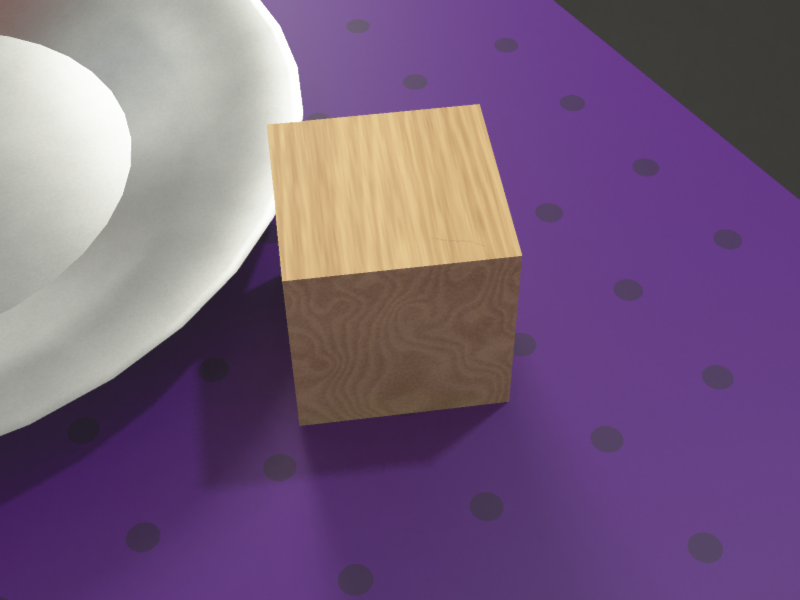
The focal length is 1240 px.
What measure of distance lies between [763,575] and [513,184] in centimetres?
13.9

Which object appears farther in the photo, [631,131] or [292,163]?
[631,131]

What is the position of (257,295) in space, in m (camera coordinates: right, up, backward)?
(-0.039, 0.001, -0.339)

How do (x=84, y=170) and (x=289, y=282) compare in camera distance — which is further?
(x=84, y=170)

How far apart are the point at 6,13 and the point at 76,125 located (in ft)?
0.211

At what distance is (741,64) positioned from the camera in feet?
5.103

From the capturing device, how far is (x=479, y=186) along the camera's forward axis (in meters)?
0.289

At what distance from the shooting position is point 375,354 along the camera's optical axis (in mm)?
293

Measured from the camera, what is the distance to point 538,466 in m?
0.300

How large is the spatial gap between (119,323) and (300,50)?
141 millimetres

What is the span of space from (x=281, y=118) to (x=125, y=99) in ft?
0.203

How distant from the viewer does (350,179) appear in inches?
11.47

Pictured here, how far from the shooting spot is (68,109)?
15.24 inches

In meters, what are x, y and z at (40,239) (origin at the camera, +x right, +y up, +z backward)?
(-0.101, 0.017, -0.349)

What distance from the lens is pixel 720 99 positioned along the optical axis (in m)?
1.510

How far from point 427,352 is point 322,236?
3.9 centimetres

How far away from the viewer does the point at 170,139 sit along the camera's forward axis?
0.371m

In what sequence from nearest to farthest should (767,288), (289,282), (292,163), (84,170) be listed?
(289,282) → (292,163) → (767,288) → (84,170)

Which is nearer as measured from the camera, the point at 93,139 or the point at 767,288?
the point at 767,288

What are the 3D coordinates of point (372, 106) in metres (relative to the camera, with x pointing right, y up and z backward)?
(-0.009, 0.062, -0.393)

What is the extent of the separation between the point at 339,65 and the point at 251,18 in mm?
34

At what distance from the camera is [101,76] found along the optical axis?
1.304ft

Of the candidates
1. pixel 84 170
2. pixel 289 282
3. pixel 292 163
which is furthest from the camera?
pixel 84 170
